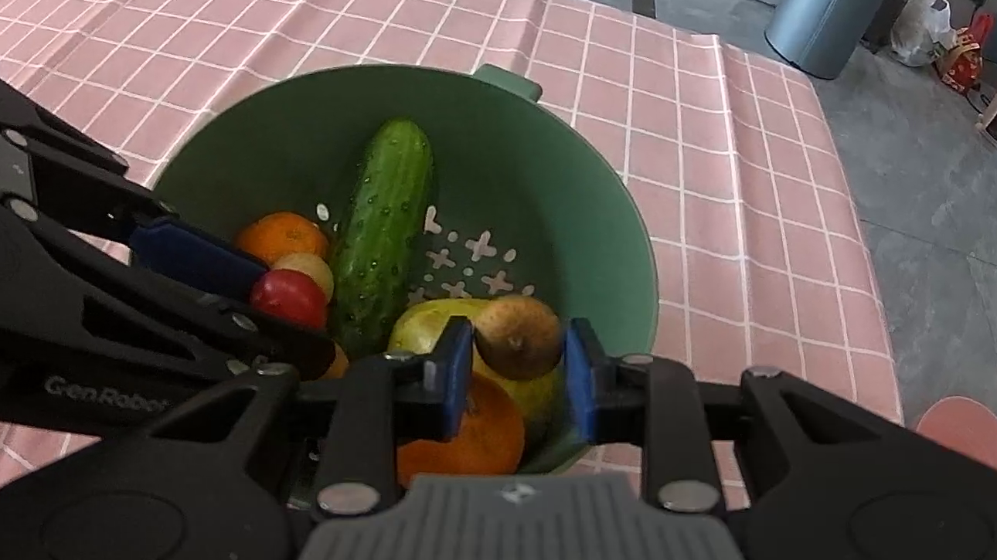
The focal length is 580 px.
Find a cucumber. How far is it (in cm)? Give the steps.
Location: (381, 235)
Endpoints: (342, 231), (414, 248)
Size in pixels = √((414 − 342)² + (248 − 231)²) = 74 px
Actual size ≈ 3.0 cm
Distance from the camera = focal length × actual size ÷ size in pixels = 580 × 3.0 ÷ 74 = 23.5 cm
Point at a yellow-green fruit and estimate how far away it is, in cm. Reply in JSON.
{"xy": [415, 334], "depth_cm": 19.5}
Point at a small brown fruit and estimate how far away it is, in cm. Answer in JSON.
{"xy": [518, 341], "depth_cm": 12.8}
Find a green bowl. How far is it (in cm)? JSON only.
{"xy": [531, 212], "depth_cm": 27.0}
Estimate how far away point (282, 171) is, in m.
0.248
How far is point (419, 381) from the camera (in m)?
0.097
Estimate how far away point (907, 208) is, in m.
1.057
